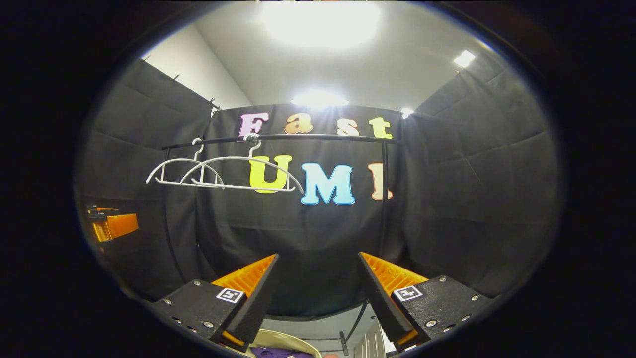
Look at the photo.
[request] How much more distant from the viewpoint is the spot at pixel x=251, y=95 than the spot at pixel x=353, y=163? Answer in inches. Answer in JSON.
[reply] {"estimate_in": 50.7}
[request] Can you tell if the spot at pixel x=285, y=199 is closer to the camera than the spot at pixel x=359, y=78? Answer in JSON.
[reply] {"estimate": true}
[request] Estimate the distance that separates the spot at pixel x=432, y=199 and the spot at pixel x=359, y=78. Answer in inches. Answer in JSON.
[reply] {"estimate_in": 89.0}
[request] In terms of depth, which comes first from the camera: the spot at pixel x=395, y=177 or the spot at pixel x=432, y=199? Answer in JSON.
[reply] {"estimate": "spot at pixel x=432, y=199"}
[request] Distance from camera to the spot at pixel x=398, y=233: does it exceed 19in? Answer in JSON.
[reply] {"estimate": true}
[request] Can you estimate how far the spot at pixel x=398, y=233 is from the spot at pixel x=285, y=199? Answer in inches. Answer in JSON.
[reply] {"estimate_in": 32.7}
